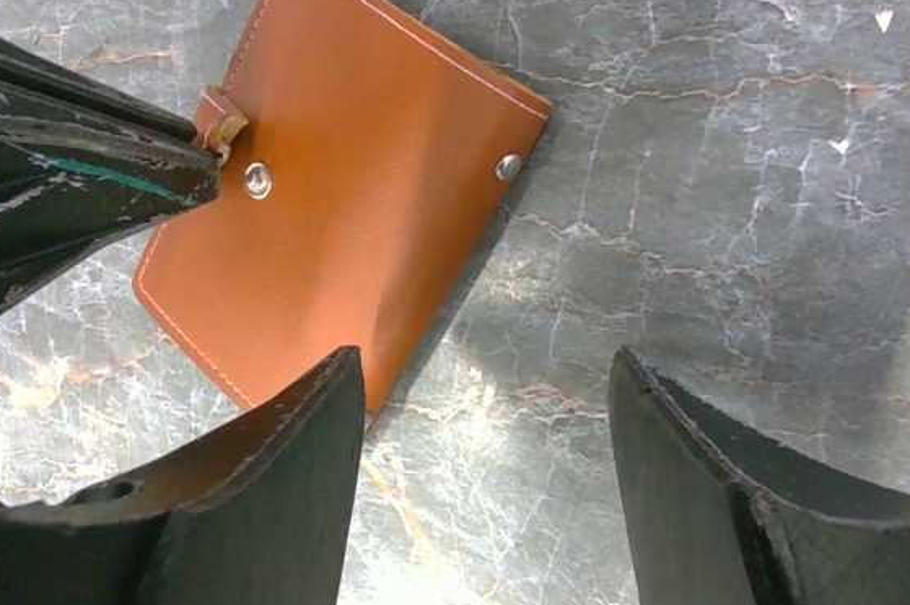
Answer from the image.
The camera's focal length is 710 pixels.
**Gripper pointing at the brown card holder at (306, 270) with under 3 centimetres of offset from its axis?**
no

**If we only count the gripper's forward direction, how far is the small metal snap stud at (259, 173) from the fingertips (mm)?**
~48 millimetres

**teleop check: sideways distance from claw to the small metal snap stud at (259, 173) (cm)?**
left: 5.6 centimetres

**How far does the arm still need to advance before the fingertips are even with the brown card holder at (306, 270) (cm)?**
~2.9 centimetres

